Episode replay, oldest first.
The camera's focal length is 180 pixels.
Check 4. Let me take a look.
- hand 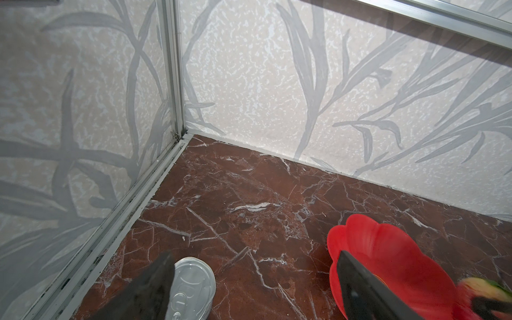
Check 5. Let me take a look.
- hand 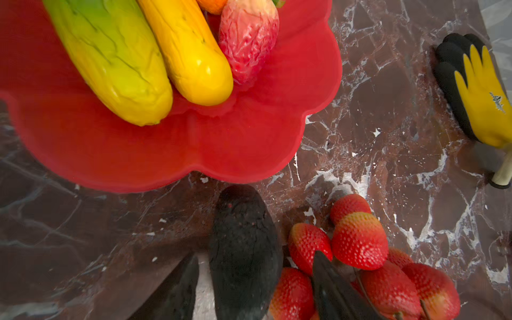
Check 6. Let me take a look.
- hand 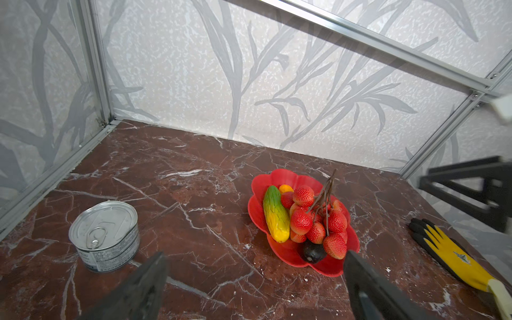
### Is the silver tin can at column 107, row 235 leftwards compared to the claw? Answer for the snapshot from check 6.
Yes.

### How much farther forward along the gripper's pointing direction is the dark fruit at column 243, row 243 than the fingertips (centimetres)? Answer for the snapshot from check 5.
1.7 centimeters.

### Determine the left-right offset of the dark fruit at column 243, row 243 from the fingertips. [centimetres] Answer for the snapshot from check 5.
0.6 centimeters left.

